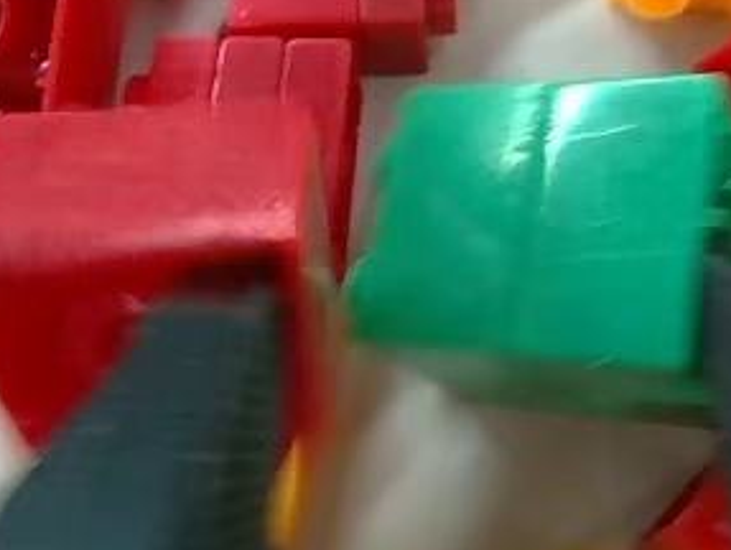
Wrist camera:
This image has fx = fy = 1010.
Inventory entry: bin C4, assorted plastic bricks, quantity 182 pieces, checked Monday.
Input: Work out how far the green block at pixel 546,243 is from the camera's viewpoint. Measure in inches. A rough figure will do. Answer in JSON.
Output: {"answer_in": 4}
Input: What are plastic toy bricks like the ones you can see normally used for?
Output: They are normally used for building things in play.
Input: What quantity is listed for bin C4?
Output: The entry lists 182 pieces for bin C4.
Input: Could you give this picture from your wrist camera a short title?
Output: Gripper Among Colourful Plastic Blocks
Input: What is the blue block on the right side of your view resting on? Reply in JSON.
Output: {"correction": "The block on the right is green, not blue.", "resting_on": "It seems to be on or just above a whitish surface."}
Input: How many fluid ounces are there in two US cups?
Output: Two US cups hold 16 US fluid ounces.
